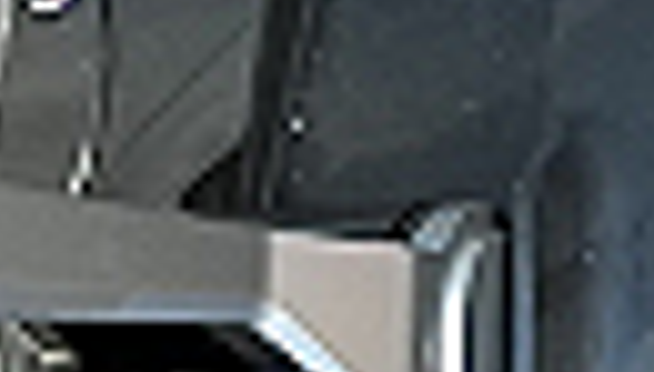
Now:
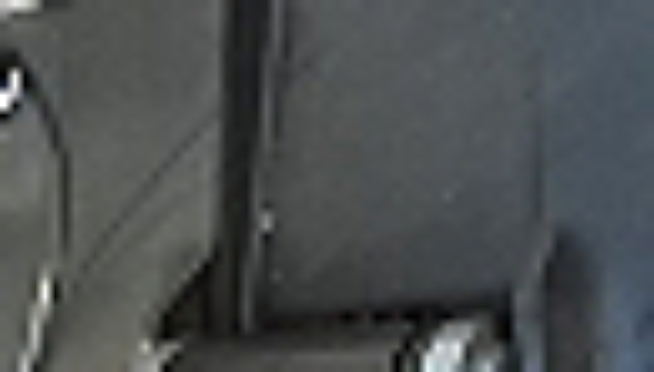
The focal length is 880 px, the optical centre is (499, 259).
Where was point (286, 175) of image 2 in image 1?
[319, 83]
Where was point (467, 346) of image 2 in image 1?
[465, 216]
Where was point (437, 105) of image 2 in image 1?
[466, 21]
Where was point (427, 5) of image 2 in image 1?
out of view
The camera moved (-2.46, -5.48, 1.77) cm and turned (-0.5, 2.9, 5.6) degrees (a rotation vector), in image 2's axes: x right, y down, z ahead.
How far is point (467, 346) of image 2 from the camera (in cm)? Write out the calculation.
In image 1: (465, 216)
Lens distortion: small
Without the rotation = (465, 216) rotated by (0.5, -2.9, -5.6) degrees = (416, 214)
Disparity in y = 214 - 346 = -132 px
Pixels from centre = 214 - 259 = -45 px
Depth = (focal length * move down - pixels from centre * move ahead) / disparity = (880 * (-5.48) - (-45) * 1.77) / (-132) = (-4822.4 - (-79.65)) / (-132) = -4742.75 / (-132) = 35.9 cm
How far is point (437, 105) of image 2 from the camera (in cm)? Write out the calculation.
In image 1: (466, 21)
Lens distortion: small
Without the rotation = (466, 21) rotated by (0.5, -2.9, -5.6) degrees = (398, 18)
Disparity in y = 18 - 105 = -87 px
Pixels from centre = 18 - 259 = -241 px
Depth = (focal length * move down - pixels from centre * move ahead) / disparity = (880 * (-5.48) - (-241) * 1.77) / (-87) = (-4822.4 - (-426.57)) / (-87) = -4395.83 / (-87) = 50.5 cm
